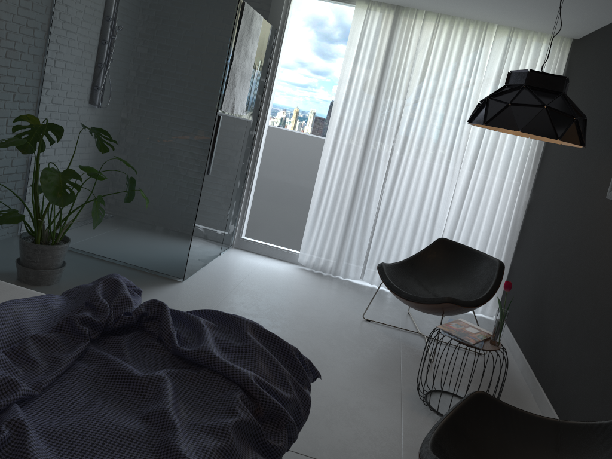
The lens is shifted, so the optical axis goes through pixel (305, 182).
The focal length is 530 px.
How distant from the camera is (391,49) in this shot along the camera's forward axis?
15.2 feet

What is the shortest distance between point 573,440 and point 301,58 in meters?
3.73

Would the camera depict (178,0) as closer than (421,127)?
Yes

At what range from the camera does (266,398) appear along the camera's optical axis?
1597 millimetres

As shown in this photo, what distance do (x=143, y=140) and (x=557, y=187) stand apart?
308cm

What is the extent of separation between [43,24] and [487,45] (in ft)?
11.5

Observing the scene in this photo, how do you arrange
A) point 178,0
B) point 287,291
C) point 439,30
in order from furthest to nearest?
1. point 439,30
2. point 287,291
3. point 178,0

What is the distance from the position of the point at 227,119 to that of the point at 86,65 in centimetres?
110

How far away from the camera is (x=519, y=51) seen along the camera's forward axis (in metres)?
4.44

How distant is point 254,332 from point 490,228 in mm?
3223

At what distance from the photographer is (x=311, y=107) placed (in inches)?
194

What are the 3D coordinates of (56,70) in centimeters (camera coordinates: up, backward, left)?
(84, -396, 187)

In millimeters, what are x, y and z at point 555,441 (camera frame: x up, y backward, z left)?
(-1014, -2068, -977)

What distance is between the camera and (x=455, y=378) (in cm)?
337

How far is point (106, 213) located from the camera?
4.01 m

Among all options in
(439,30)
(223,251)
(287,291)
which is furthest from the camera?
(223,251)

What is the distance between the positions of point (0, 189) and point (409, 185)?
3253mm

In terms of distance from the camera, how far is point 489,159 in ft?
15.0

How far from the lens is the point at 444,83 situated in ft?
15.1

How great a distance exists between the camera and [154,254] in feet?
13.0

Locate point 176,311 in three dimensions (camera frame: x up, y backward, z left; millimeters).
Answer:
(-493, -2014, 494)

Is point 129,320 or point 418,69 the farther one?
point 418,69

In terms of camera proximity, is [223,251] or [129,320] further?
[223,251]
